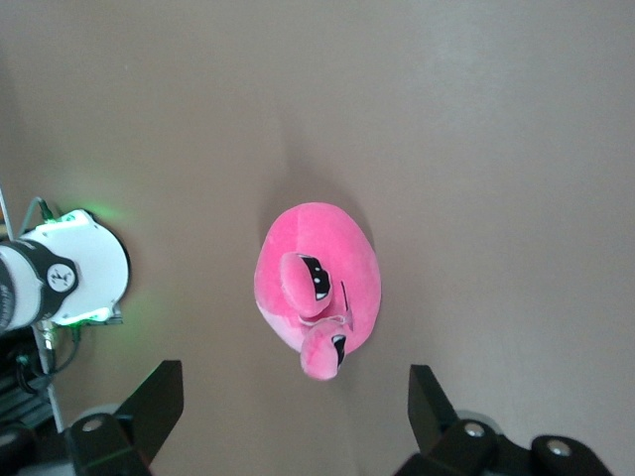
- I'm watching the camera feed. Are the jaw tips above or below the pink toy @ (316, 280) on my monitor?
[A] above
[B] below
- [B]
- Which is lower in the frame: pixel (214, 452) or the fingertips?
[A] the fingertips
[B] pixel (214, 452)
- [B]
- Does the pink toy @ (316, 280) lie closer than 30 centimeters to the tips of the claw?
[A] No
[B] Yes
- [B]
